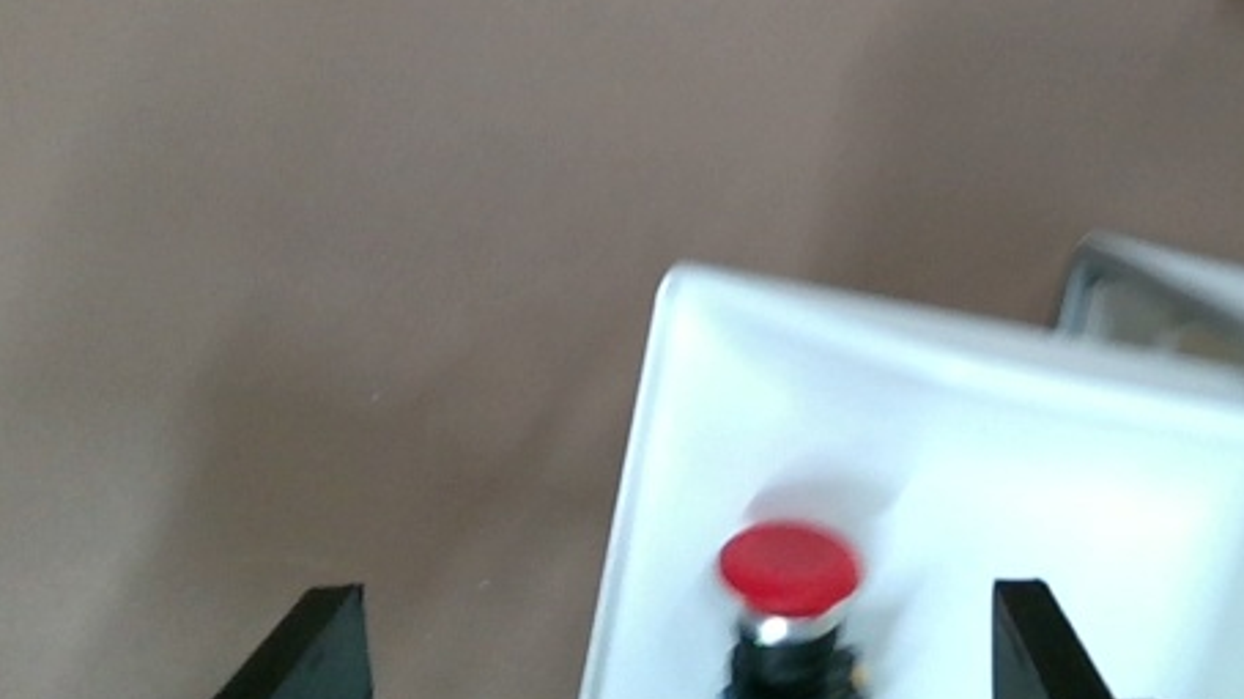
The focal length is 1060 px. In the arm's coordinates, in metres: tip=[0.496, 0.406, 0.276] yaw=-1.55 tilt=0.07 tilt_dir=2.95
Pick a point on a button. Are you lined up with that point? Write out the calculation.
Button: at (787, 678)
Where the gripper would land: (710, 358)
Gap right in the picture: about 0.019 m
Gap up in the picture: about -0.082 m
Picture right, in the arm's axes = (cos(yaw), sin(yaw)) = (cos(-1.55), sin(-1.55)) = (0.021, -1.000)
Picture up, in the arm's axes = (-sin(yaw), cos(yaw)) = (1.000, 0.021)
Move = gap right * picture right + gap up * picture up = 0.019 * (0.021, -1.000) + (-0.082) * (1.000, 0.021) = (-0.082, -0.021) m
Target = tip + move = (0.496, 0.406) + (-0.082, -0.021) = (0.414, 0.385) m
Distance to move = sqrt((-0.082)^2 + (-0.021)^2) = 0.085 m
Lined up (within 0.02 m)? 0.085 >= 0.02, so no
